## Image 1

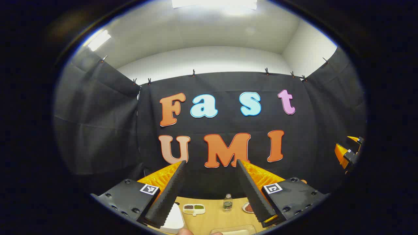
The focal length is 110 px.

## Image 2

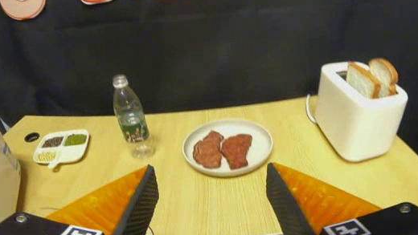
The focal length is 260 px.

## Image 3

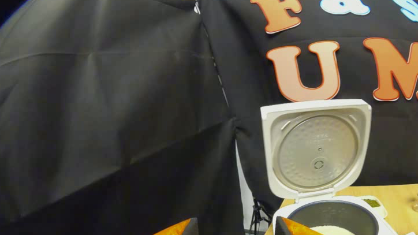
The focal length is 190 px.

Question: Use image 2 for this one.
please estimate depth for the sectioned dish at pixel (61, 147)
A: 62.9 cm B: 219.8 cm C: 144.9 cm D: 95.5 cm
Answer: A

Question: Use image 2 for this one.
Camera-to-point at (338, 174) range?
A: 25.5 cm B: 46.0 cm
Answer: B

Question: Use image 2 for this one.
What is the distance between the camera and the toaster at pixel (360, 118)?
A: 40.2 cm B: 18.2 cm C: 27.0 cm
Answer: A

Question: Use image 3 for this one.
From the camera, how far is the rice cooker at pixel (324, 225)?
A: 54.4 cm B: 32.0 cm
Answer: B

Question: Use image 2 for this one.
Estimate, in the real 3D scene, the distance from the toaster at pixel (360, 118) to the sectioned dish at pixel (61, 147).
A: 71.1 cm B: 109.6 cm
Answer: A

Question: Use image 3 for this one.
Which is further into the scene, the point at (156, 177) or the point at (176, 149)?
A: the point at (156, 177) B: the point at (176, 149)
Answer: B

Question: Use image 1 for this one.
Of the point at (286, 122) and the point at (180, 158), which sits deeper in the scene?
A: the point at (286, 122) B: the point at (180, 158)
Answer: B

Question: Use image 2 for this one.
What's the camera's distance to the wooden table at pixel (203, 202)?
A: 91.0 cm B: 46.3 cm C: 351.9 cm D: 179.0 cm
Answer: B

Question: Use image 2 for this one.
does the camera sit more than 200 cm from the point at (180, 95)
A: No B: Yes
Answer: A

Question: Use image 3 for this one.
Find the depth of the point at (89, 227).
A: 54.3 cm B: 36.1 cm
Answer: B

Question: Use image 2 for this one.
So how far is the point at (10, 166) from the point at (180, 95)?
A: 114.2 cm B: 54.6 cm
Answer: B

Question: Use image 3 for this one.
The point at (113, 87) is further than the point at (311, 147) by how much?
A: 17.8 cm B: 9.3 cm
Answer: A

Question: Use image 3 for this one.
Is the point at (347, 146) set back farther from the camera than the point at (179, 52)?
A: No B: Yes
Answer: A

